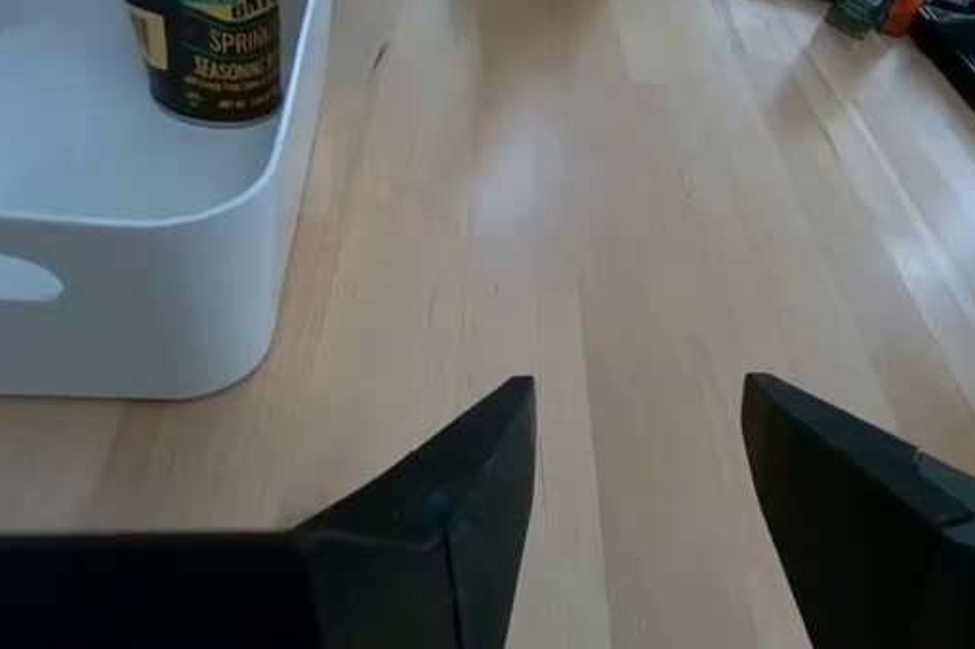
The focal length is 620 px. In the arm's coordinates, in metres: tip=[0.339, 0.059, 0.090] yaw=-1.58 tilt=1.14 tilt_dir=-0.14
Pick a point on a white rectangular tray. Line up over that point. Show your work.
White rectangular tray: pixel (157, 331)
Where the gripper would land: (515, 591)
Offset right in the image ~ -0.104 m
Offset up in the image ~ 0.040 m
Image right, in the arm's axes = (cos(yaw), sin(yaw)) = (cos(-1.58), sin(-1.58)) = (-0.009, -1.000)
Image up, in the arm's axes = (-sin(yaw), cos(yaw)) = (1.000, -0.009)
Move = offset right * image right + offset up * image up = -0.104 * (-0.009, -1.000) + 0.040 * (1.000, -0.009) = (0.041, 0.104) m
Goal = tip + move = (0.339, 0.059) + (0.041, 0.104) = (0.380, 0.163) m
Distance to move = sqrt(0.041**2 + 0.104**2) = 0.112 m
Already lined up (within 0.02 m)? 0.112 >= 0.02, so no
